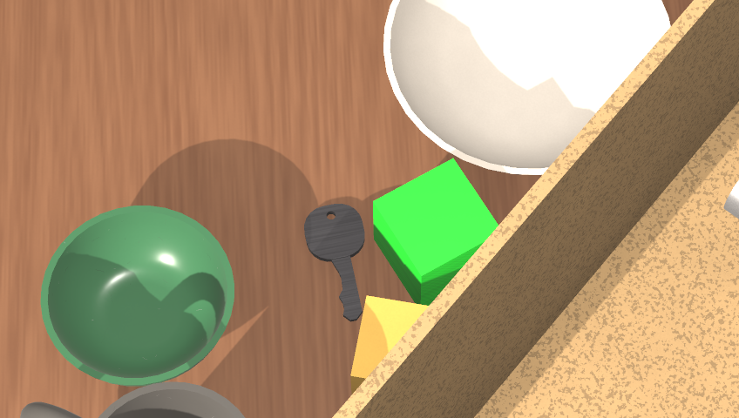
What is the depth value of the key located at (338,247)? 35.9 in.
In terms of distance from the camera, by what margin does point (624,71) exceed point (405,389)? 7.8 in.
Is point (605,10) or point (177,385) the nearer one? Point (177,385).
How much distance separates the camera from the cube located at (431,229)? 34.5 in.
Depth estimate for the bowl located at (138,295), please. 35.6 in.
farther from camera: point (426,323) than point (732,119)? No.
